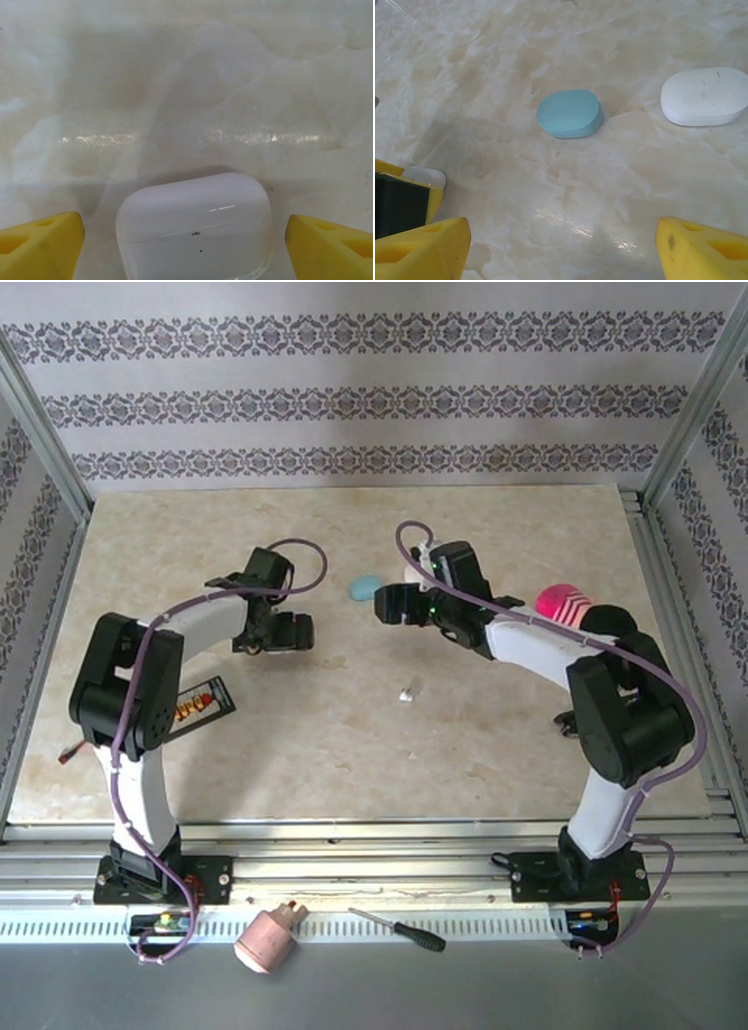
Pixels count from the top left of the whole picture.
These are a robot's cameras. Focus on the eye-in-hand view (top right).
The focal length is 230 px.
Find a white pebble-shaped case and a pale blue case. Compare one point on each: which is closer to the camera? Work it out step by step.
White pebble-shaped case: at (704, 96), depth ≈ 16.3 cm
Pale blue case: at (569, 113), depth ≈ 20.0 cm
Comparison: 16.3 < 20.0
Answer: white pebble-shaped case
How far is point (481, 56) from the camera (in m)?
0.313
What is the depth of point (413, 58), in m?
0.379
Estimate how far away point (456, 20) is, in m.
0.370
